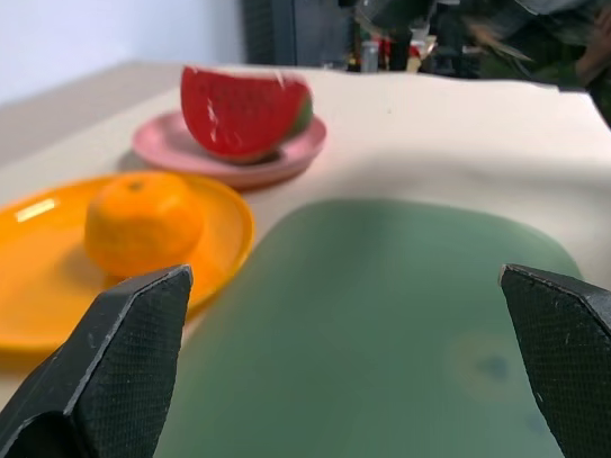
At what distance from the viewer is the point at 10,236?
12.07 inches

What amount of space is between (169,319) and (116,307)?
1.7 centimetres

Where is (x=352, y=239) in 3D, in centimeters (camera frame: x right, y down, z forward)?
(3.3, 0.7, 31.4)

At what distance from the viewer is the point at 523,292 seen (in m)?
0.091

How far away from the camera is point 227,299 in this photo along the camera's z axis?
0.259m

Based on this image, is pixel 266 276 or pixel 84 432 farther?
pixel 266 276

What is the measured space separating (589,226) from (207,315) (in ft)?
0.927

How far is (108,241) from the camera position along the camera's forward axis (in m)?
0.257

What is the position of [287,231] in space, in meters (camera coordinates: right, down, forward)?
(-0.013, 0.002, 0.325)

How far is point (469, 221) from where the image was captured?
0.333 meters

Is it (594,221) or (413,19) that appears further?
(594,221)

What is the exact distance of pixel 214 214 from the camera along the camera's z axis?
0.336 meters

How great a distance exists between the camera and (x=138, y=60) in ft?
2.892

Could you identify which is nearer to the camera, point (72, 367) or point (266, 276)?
point (72, 367)

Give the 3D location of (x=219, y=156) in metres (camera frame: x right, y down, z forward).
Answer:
(-0.078, -0.065, 0.407)

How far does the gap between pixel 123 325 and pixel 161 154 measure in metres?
0.395

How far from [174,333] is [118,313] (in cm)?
2.1

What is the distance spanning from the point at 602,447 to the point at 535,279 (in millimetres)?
32

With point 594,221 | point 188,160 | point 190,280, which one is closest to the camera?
point 190,280

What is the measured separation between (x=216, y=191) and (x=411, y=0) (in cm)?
19.4

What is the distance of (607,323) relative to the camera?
67mm

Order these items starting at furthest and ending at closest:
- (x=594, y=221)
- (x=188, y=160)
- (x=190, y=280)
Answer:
(x=188, y=160)
(x=594, y=221)
(x=190, y=280)

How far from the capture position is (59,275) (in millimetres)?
279
